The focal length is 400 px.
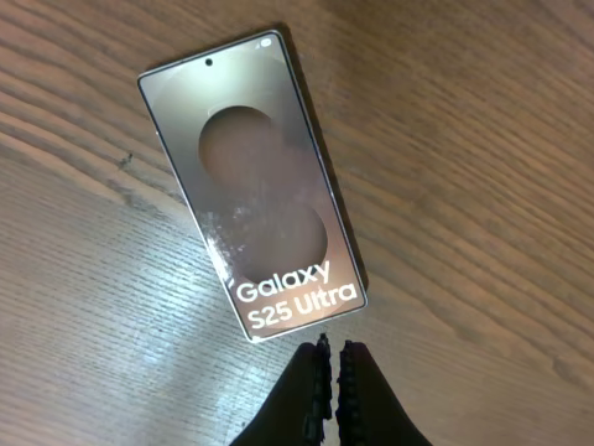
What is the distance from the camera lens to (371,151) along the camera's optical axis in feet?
0.747

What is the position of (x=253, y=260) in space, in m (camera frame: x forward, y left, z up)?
(0.239, 0.025, -0.022)

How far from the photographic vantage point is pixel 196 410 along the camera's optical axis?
273 millimetres

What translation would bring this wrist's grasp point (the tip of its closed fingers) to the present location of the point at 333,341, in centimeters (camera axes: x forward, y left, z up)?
(16.5, -1.6, -4.3)

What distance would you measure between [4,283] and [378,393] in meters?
0.256

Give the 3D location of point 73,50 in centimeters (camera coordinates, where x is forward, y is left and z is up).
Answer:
(21.4, 11.3, 8.8)

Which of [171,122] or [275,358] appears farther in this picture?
[275,358]

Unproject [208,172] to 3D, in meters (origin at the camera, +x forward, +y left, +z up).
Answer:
(0.226, 0.048, 0.027)

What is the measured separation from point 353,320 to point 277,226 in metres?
0.080

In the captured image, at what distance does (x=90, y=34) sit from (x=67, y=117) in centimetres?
4.4

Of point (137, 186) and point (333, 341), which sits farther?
point (333, 341)

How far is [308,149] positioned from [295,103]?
0.083ft

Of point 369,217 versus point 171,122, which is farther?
point 369,217

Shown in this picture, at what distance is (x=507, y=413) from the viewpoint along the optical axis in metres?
0.277

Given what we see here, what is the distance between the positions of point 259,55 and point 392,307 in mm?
169

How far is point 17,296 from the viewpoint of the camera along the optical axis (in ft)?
0.820

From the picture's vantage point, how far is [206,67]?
0.212 meters

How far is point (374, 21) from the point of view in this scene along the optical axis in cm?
20.9

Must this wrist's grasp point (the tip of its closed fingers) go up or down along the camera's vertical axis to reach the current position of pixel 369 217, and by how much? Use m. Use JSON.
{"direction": "up", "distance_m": 0.037}

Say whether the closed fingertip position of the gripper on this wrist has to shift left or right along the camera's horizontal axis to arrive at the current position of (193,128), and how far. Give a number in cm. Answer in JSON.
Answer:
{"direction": "left", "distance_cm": 6.2}

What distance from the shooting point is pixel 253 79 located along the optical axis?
0.697ft

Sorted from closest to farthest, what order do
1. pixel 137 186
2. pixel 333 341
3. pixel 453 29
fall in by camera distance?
pixel 453 29 < pixel 137 186 < pixel 333 341

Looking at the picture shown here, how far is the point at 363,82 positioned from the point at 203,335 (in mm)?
179

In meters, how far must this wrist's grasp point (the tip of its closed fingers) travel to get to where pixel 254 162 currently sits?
0.150

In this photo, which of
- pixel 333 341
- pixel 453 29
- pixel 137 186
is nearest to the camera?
pixel 453 29

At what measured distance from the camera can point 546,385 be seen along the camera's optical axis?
271mm

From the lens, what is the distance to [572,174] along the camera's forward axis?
0.756ft
